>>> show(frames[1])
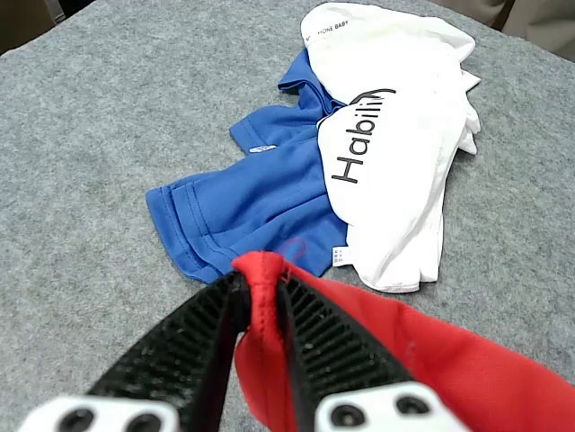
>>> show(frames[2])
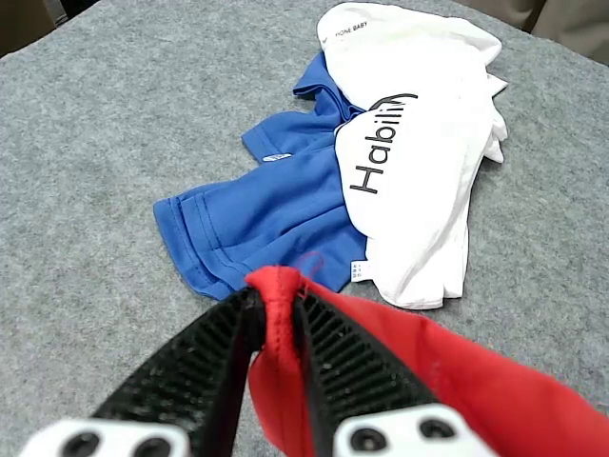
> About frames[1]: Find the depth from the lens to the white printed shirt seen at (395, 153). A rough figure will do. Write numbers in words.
twenty-nine centimetres
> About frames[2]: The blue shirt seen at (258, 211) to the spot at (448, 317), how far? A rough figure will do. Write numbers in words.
fifteen centimetres
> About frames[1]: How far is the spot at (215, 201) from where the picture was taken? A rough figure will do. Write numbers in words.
thirty centimetres
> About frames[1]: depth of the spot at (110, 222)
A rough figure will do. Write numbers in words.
thirty-one centimetres
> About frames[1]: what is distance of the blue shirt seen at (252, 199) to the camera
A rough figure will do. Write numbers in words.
thirty-one centimetres
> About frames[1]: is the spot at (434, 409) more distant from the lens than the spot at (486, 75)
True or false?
false
